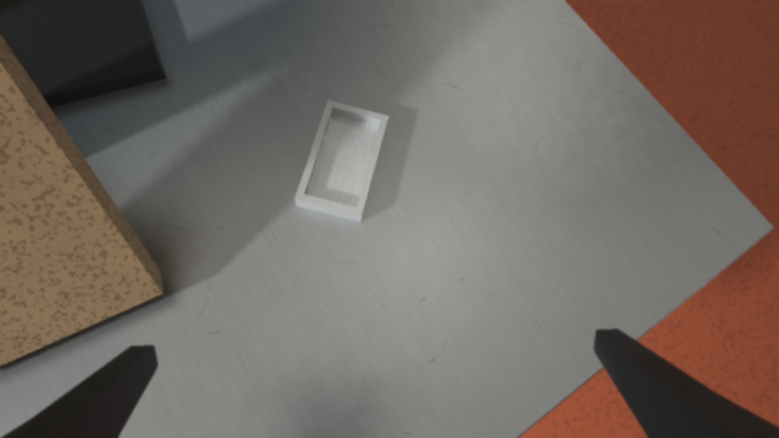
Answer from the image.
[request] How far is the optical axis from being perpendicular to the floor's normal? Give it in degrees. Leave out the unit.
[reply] 68
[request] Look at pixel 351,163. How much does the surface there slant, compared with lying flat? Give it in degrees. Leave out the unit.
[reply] 0
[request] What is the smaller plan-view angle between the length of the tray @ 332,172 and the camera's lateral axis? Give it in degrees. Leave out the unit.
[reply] 77
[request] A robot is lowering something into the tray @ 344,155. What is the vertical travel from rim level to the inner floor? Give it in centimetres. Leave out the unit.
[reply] 0.8
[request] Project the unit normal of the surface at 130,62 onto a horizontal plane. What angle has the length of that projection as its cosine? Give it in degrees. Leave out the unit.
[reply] 90
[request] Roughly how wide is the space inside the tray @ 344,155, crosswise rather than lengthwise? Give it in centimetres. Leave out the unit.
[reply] 3.8
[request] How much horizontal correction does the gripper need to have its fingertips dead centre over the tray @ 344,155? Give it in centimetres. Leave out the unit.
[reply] 15.3
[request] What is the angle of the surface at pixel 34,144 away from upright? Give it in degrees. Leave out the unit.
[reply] 35
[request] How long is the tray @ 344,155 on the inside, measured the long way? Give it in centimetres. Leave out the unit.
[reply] 7.5
